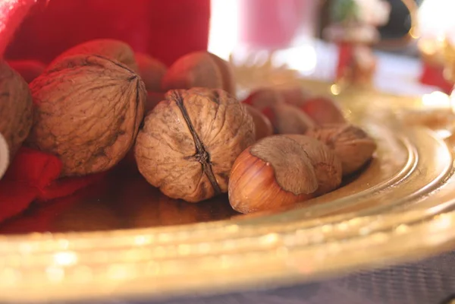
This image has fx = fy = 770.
| camera depth of the walnut near [86, 112] (centimeters) | 20.9 |
| the walnut near [86, 112] real width (centimeters) | 3.5 |
| object width the small brown nut near [192, 142] (centimeters) | 3.3 |
| range the small brown nut near [192, 142] to the walnut near [86, 112] (centimeters) | 3.0 |
